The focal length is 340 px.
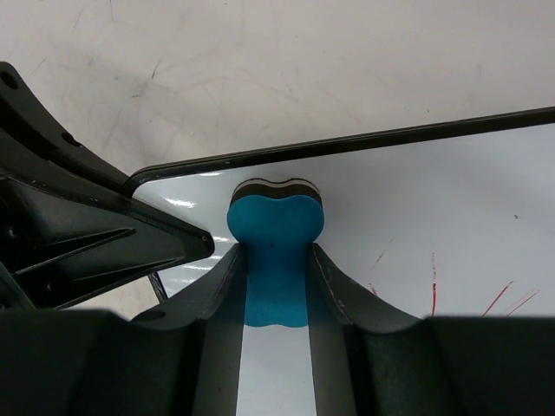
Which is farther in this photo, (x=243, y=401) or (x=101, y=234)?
(x=243, y=401)

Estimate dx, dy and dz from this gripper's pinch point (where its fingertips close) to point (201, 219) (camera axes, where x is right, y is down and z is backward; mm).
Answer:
(-35, -14, -10)

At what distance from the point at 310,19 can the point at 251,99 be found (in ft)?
0.312

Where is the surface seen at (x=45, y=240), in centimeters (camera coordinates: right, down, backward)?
(-10.4, 1.2, -15.0)

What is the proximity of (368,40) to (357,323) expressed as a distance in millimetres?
310

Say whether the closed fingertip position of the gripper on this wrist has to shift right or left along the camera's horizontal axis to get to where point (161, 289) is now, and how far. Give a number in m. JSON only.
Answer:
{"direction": "left", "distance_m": 0.061}

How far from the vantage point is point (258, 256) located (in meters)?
0.146

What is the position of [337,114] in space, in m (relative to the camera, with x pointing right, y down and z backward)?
(0.053, -0.088, -0.304)

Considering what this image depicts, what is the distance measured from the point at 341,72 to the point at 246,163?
0.685 feet

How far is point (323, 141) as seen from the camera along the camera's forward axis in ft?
0.465

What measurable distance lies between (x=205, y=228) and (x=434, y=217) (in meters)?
0.107

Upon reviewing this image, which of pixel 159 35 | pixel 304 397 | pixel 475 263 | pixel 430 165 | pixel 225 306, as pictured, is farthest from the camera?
pixel 159 35

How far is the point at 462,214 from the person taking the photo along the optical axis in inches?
6.07

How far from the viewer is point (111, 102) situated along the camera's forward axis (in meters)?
0.333

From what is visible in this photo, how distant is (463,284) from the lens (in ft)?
0.575

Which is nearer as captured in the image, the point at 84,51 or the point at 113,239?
the point at 113,239

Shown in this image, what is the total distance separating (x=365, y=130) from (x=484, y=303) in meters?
0.173

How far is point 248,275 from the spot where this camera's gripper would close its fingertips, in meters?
0.016

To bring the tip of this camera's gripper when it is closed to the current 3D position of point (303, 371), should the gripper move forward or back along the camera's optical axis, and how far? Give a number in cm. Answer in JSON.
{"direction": "forward", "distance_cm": 6.2}

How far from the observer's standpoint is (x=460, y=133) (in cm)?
13.6

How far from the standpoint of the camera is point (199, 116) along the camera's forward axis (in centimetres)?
31.9

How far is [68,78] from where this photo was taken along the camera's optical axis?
0.345 m

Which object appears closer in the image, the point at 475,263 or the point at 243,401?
the point at 475,263

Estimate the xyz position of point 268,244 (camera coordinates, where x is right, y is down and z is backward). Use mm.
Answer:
(-4, 14, -143)

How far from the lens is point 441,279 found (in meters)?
0.174

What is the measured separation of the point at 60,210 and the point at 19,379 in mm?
132

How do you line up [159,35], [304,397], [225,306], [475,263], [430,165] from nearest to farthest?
1. [225,306]
2. [430,165]
3. [475,263]
4. [304,397]
5. [159,35]
